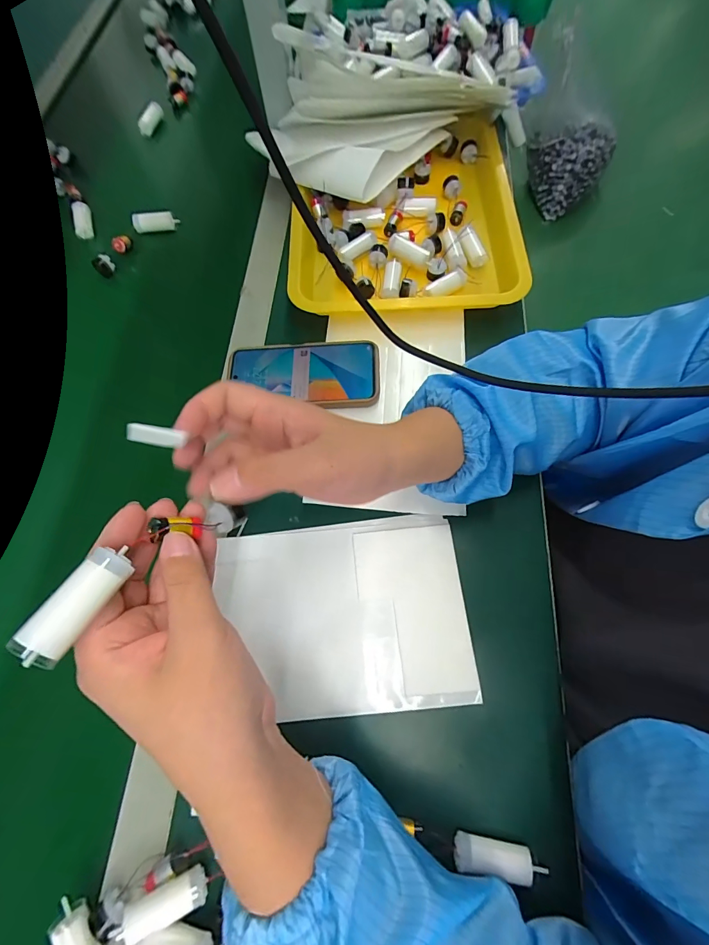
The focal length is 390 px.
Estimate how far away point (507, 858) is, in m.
0.26
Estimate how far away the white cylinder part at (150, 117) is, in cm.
60.5
